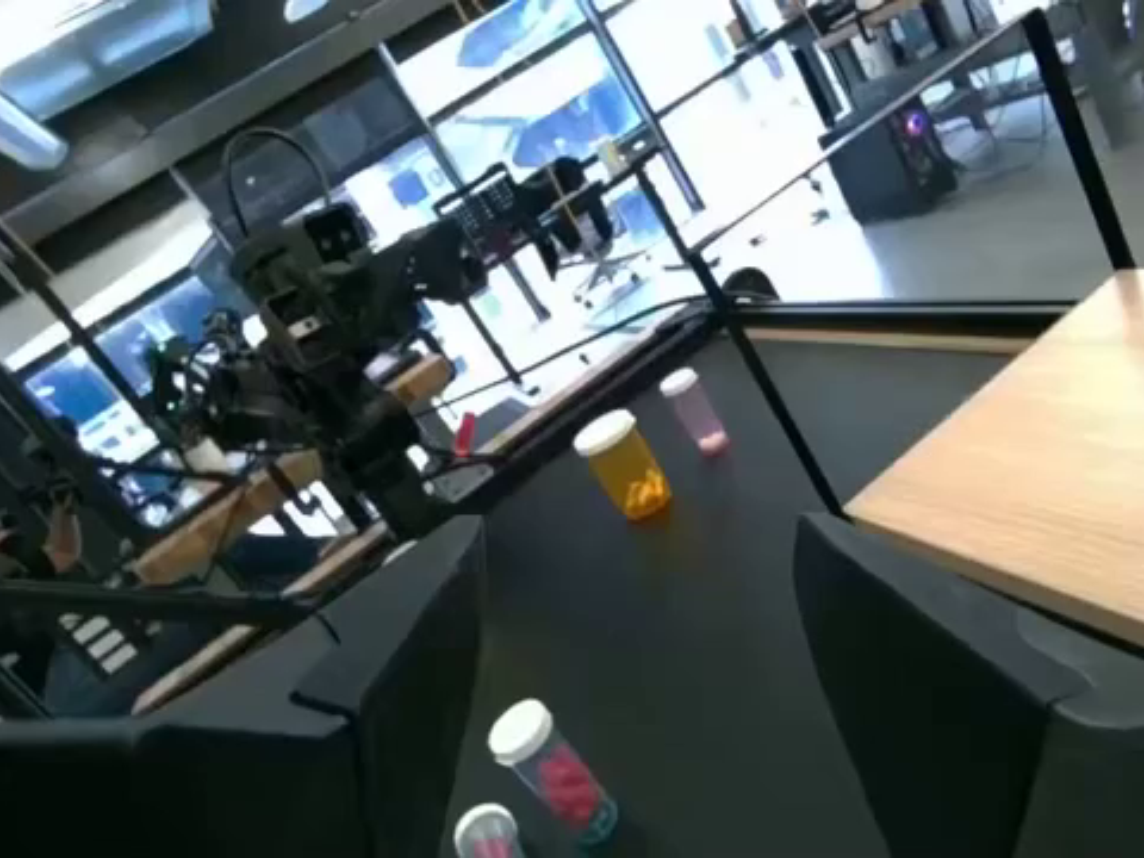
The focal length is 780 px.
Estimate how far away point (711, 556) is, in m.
0.445
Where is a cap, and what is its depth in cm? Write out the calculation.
Pixel: (523, 728)
Edge pixels: (495, 757), (544, 709)
Apparent span = sqrt((544 - 495)^2 + (757 - 709)^2) = 69 px
Physical span ≈ 2.6 cm
Distance from the camera = focal length * physical span / apparent span = 780 * 2.6 / 69 = 29.4 cm
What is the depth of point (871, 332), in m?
0.603
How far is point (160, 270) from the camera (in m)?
3.509
